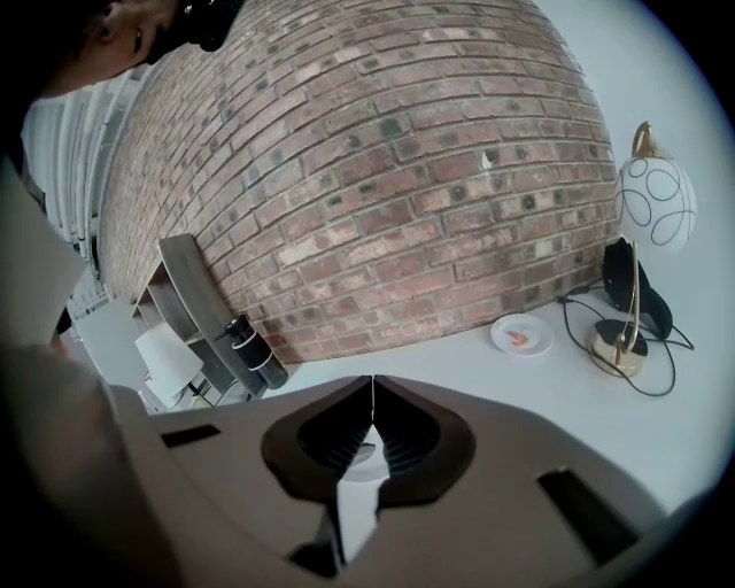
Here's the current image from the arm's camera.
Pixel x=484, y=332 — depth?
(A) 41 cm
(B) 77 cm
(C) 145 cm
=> A
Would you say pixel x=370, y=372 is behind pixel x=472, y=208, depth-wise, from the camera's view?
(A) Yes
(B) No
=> A
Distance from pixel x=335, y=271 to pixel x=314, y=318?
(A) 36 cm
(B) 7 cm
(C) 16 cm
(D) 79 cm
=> C
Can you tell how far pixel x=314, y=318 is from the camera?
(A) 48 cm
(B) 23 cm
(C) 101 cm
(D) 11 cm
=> A
